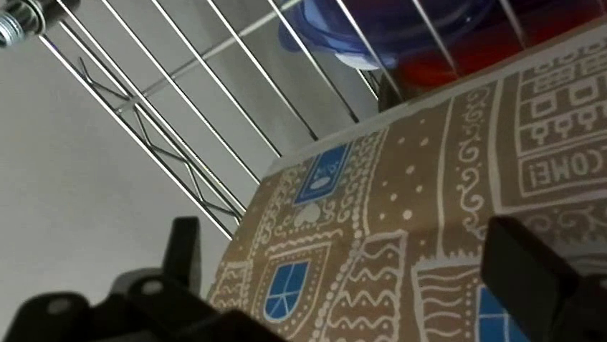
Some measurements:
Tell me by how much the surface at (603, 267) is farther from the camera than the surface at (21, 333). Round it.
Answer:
Close to 6 centimeters.
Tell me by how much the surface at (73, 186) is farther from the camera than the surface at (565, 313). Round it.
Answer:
Close to 36 centimeters.
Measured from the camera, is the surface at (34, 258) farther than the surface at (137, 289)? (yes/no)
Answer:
yes
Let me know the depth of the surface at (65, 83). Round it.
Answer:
Close to 47 centimeters.
